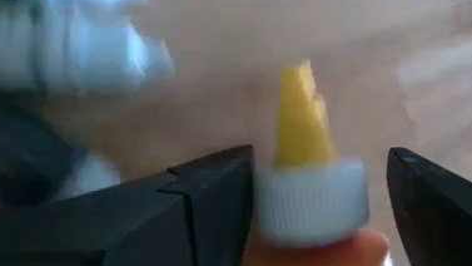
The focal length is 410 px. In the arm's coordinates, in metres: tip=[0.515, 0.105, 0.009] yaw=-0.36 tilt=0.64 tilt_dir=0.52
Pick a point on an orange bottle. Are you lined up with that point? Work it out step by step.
Orange bottle: pixel (307, 231)
Spot straight below the gripper: (327, 164)
Gap right in the picture ≈ -0.014 m
Gap up in the picture ≈ -0.014 m
Picture right, in the arm's axes = (cos(yaw), sin(yaw)) = (cos(-0.36), sin(-0.36)) = (0.936, -0.352)
Picture up, in the arm's axes = (-sin(yaw), cos(yaw)) = (0.352, 0.936)
Move = gap right × picture right + gap up × picture up = -0.014 × (0.936, -0.352) + (-0.014) × (0.352, 0.936) = (-0.018, -0.008) m
New position = tip + move = (0.515, 0.105) + (-0.018, -0.008) = (0.497, 0.097) m
Distance to move = √((-0.018)² + (-0.008)²) = 0.01970 m
Lined up (within 0.02 m)? 0.01970 < 0.02, so yes
